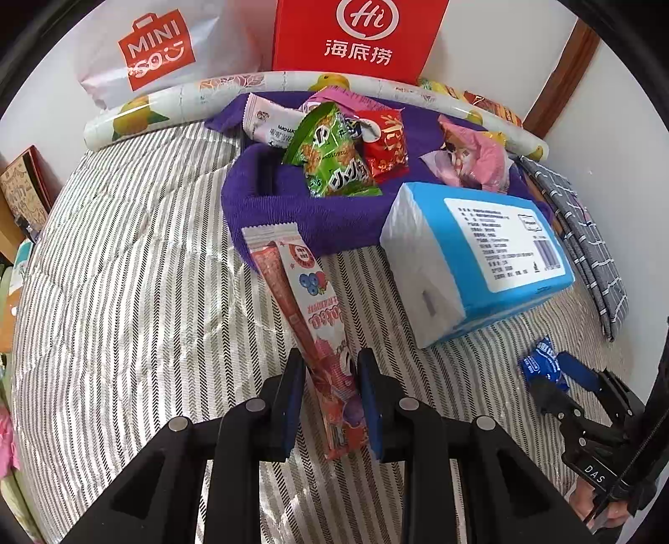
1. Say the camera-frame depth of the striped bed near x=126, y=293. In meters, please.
Approximately 0.137 meters.
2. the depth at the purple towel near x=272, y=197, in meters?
Approximately 0.141 meters.
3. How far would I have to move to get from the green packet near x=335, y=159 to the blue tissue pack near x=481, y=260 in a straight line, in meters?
Approximately 0.115 meters.
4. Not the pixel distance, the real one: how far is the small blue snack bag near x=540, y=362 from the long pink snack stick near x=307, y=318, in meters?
Approximately 0.187 meters.
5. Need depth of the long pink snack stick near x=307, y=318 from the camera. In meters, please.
Approximately 0.105 meters.
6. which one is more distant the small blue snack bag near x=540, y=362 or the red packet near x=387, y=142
The red packet.
